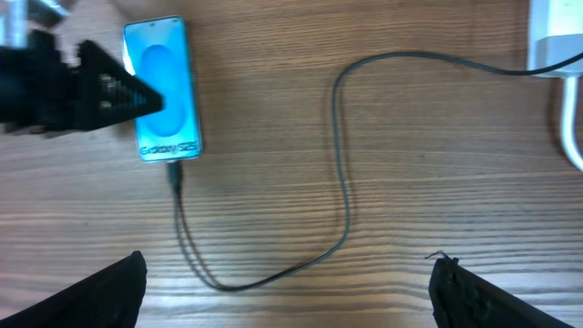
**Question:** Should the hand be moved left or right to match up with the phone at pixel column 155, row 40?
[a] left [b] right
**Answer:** a

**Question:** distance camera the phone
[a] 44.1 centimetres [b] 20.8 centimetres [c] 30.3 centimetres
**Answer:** c

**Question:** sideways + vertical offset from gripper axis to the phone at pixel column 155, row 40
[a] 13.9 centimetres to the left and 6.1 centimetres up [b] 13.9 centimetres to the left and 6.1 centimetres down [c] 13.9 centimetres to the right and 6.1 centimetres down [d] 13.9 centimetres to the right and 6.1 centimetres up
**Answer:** a

